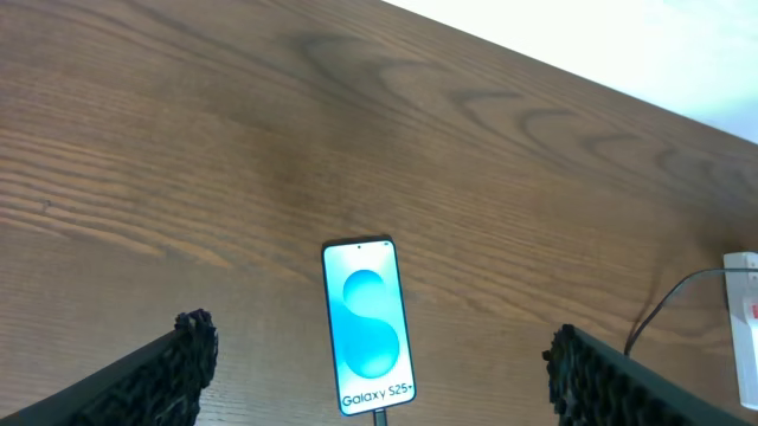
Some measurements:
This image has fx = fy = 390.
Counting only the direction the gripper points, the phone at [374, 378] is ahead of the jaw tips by 0.18 m.
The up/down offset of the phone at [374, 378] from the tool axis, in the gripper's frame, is 0.22 m down.
